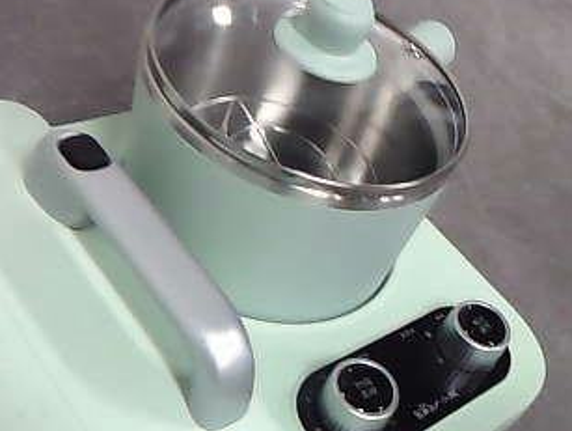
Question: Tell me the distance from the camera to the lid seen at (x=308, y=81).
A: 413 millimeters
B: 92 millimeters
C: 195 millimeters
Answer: A: 413 millimeters

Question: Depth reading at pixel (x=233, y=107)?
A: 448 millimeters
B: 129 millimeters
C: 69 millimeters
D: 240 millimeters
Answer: A: 448 millimeters

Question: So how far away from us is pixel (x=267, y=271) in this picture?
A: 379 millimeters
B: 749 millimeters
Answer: A: 379 millimeters

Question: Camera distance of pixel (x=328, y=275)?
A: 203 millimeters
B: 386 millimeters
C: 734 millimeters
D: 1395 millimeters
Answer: B: 386 millimeters

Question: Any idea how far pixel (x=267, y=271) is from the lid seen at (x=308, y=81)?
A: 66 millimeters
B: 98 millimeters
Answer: B: 98 millimeters

